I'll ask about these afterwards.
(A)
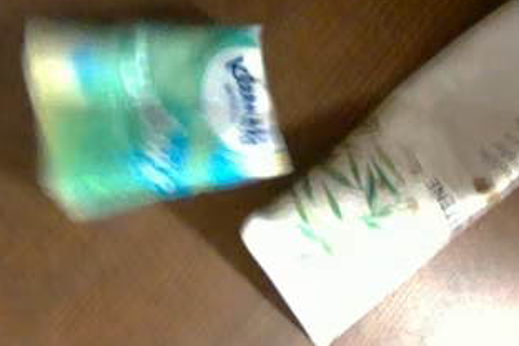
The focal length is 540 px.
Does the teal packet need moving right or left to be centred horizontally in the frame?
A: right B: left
A
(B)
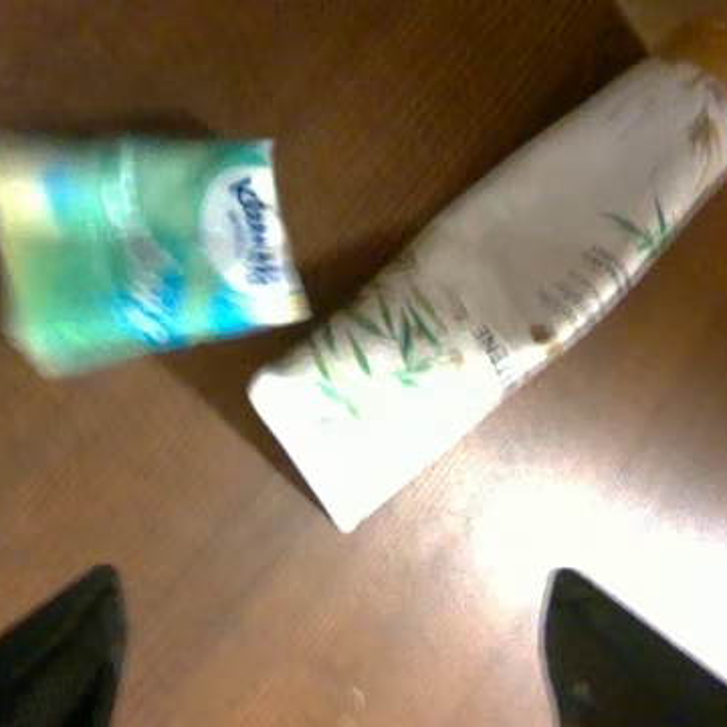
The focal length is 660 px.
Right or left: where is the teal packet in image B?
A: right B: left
B
